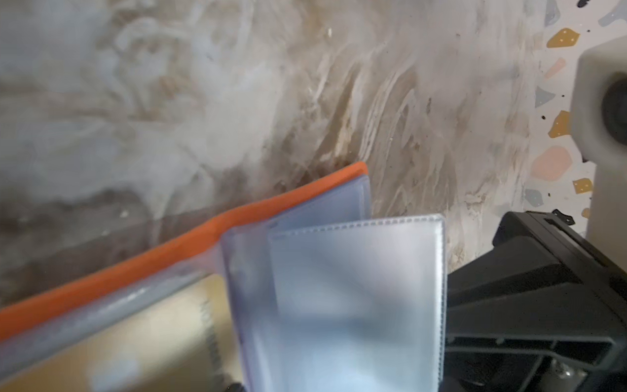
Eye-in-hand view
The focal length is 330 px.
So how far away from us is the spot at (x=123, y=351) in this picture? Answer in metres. 0.073 metres
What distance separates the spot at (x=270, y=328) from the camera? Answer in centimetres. 10.6 centimetres
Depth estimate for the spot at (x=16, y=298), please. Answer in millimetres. 69 millimetres
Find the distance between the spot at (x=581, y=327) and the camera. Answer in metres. 0.093 metres
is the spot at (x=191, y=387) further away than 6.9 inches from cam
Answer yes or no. no
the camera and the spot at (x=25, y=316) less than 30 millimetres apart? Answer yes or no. no
